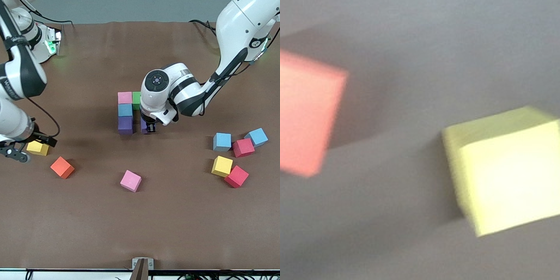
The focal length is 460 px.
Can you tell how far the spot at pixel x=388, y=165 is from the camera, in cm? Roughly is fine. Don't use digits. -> thirty-four centimetres
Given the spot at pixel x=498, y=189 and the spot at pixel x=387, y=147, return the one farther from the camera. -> the spot at pixel x=387, y=147
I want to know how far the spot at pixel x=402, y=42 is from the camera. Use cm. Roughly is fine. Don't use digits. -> thirty-two centimetres
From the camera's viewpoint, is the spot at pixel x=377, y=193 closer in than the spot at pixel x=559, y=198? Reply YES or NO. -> NO
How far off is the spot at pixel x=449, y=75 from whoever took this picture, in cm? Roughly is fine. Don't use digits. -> thirty-three centimetres
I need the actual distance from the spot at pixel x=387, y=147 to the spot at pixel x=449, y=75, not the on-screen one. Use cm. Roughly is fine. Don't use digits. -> seven centimetres
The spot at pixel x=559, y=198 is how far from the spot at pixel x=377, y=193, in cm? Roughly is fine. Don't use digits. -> thirteen centimetres
